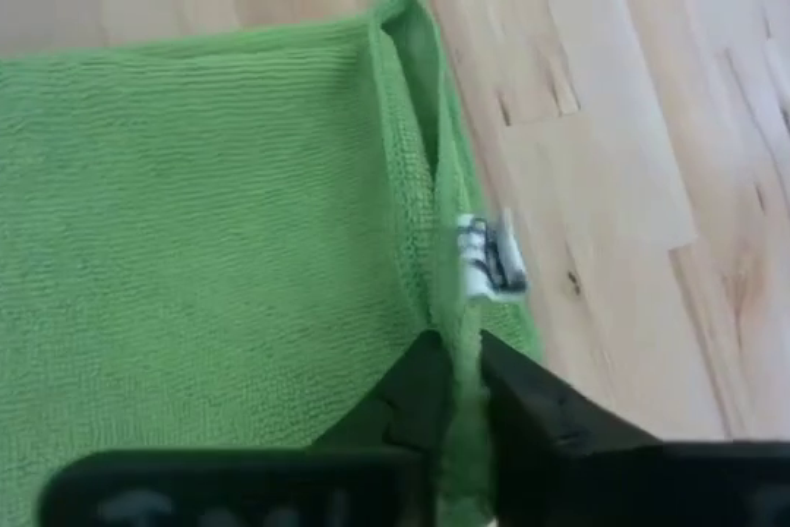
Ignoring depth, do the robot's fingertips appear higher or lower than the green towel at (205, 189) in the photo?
lower
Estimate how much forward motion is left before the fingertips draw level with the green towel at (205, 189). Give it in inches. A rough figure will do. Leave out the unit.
2
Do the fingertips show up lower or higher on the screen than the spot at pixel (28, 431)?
higher
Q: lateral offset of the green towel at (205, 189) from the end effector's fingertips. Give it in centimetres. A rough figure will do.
left by 7
